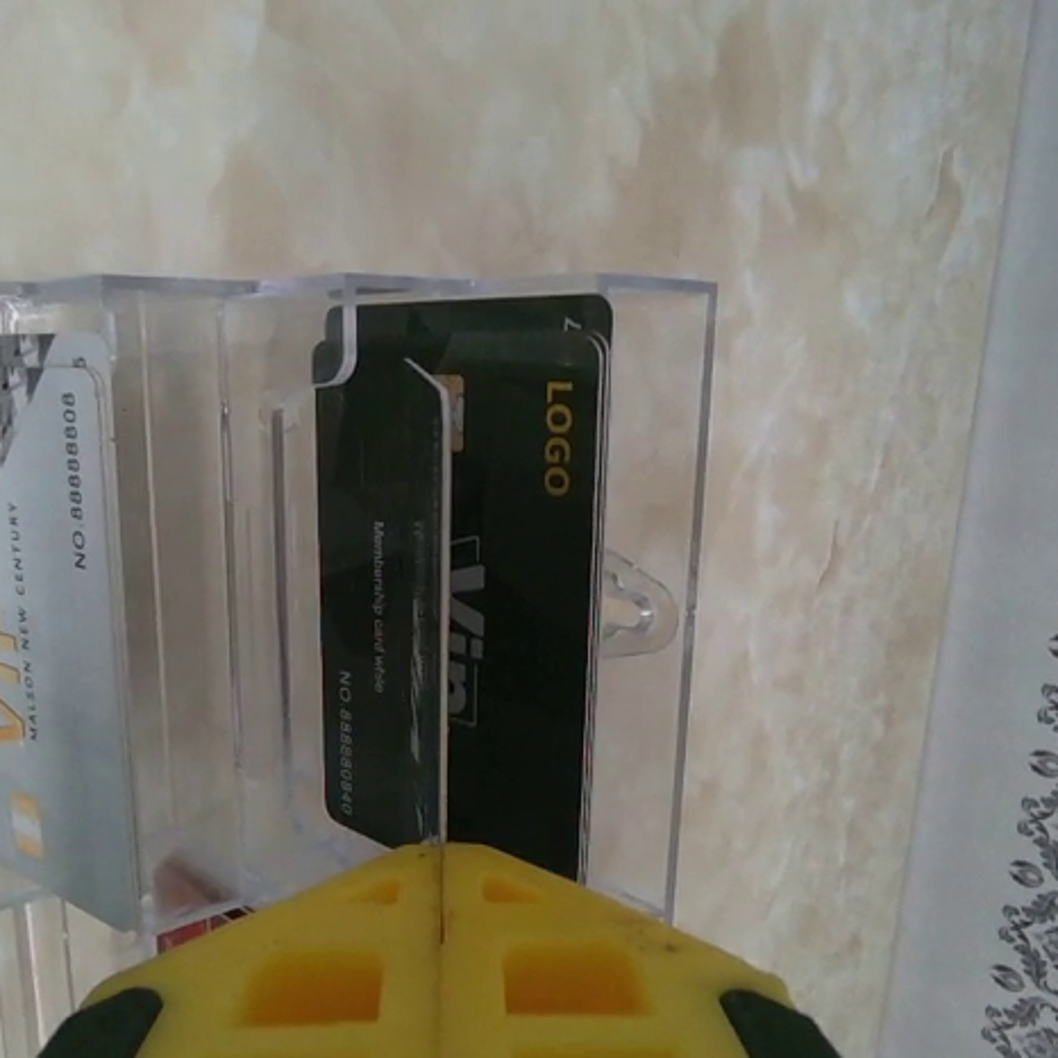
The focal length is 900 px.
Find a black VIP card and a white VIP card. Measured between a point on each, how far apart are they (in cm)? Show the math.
Black VIP card: at (516, 362), depth ~ 12.0 cm
White VIP card: at (7, 414), depth ~ 13.0 cm
Difference across the image ~ 7.4 cm
Depth difference = 13.0 - 12.0 = 1.0 cm
Total distance = sqrt(difference across the image**2 + depth difference**2) = sqrt(7.4**2 + 1.0**2) = 7.5 cm
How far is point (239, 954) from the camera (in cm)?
7.0
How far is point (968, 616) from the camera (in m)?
0.45
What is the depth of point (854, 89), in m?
0.31
